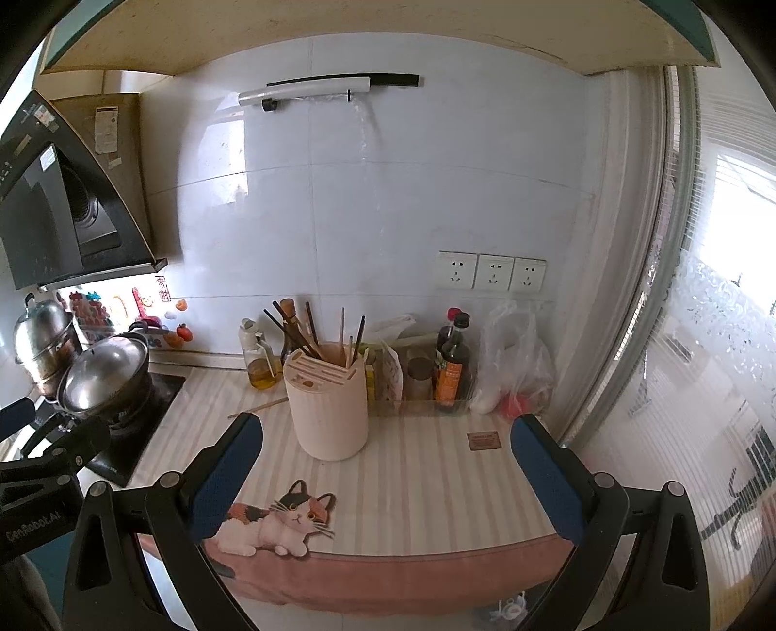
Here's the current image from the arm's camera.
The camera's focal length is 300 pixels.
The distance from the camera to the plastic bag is 61.6 centimeters.
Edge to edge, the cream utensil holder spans 14.7 centimeters.
